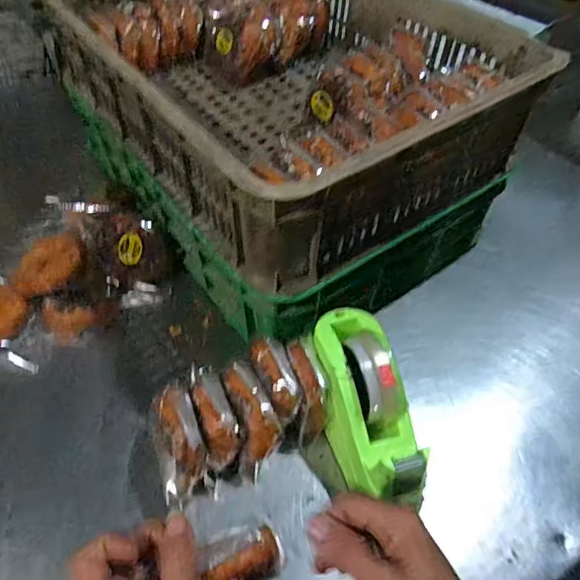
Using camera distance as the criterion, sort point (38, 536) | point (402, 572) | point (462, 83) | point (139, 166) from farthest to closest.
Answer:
point (139, 166), point (462, 83), point (38, 536), point (402, 572)

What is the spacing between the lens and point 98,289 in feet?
2.12

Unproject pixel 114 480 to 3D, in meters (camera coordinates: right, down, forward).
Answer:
(-0.187, 0.202, 0.523)

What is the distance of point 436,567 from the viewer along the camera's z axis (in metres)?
0.30

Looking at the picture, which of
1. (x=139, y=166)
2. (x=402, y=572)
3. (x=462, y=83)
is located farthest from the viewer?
(x=139, y=166)

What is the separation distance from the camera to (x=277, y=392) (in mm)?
494

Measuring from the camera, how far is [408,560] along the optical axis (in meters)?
0.30

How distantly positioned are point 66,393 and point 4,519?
0.14 meters

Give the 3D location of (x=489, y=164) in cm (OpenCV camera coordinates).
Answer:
(24.5, -15.5, 61.6)

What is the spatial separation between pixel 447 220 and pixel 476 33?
0.24 m

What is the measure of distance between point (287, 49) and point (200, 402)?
22.15 inches

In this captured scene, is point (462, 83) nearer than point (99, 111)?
Yes

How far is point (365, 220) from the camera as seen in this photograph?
20.65 inches

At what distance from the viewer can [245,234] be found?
0.48 meters

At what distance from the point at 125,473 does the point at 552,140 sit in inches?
40.37

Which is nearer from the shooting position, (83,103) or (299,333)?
(299,333)

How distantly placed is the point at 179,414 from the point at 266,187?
0.23 meters

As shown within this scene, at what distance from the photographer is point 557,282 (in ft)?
2.50

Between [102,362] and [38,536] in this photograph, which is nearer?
[38,536]

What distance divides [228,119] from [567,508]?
63.1cm

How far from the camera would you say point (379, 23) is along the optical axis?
2.335 feet

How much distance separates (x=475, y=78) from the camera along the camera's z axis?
1.976 ft

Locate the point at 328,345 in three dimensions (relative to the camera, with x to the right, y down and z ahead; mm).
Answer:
(39, 57, 515)
